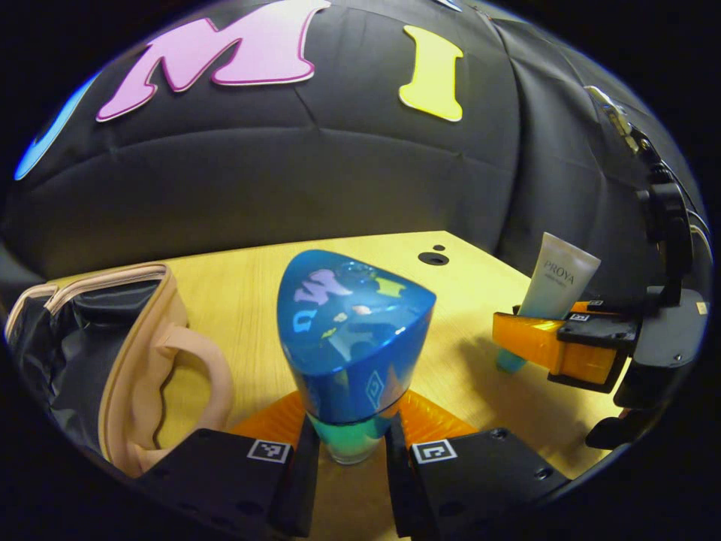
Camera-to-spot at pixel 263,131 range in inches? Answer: 11.4
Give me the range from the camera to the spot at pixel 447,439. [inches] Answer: 2.5
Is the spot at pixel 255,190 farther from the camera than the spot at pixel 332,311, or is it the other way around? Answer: spot at pixel 255,190
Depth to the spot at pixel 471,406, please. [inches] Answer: 6.0
